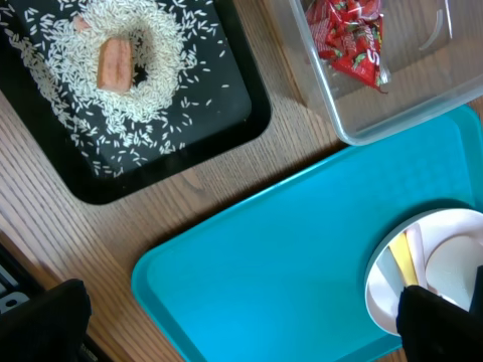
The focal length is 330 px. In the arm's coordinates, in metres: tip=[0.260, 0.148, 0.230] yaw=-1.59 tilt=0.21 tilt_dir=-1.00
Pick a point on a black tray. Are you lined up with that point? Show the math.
Black tray: pixel (221, 132)
Going straight down, the gripper lands at: (202, 135)
Offset right in the picture ~ 0.019 m
Offset up in the picture ~ 0.003 m
Picture right, in the arm's axes = (cos(yaw), sin(yaw)) = (cos(-1.59), sin(-1.59)) = (-0.019, -1.000)
Picture up, in the arm's axes = (-sin(yaw), cos(yaw)) = (1.000, -0.019)
Move = offset right * picture right + offset up * picture up = 0.019 * (-0.019, -1.000) + 0.003 * (1.000, -0.019) = (0.003, -0.019) m
New position = tip + move = (0.260, 0.148) + (0.003, -0.019) = (0.263, 0.129) m
Distance to move = sqrt(0.003**2 + (-0.019)**2) = 0.019 m
Lined up (within 0.02 m)? 0.019 < 0.02, so yes
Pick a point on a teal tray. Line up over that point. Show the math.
Teal tray: pixel (249, 287)
Going straight down, the gripper lands at: (202, 135)
Offset right in the picture ~ 0.049 m
Offset up in the picture ~ -0.181 m
Picture right, in the arm's axes = (cos(yaw), sin(yaw)) = (cos(-1.59), sin(-1.59)) = (-0.019, -1.000)
Picture up, in the arm's axes = (-sin(yaw), cos(yaw)) = (1.000, -0.019)
Move = offset right * picture right + offset up * picture up = 0.049 * (-0.019, -1.000) + (-0.181) * (1.000, -0.019) = (-0.182, -0.046) m
New position = tip + move = (0.260, 0.148) + (-0.182, -0.046) = (0.078, 0.102) m
Distance to move = sqrt((-0.182)**2 + (-0.046)**2) = 0.188 m
Lined up to begin with (within 0.02 m)? 0.188 >= 0.02, so no
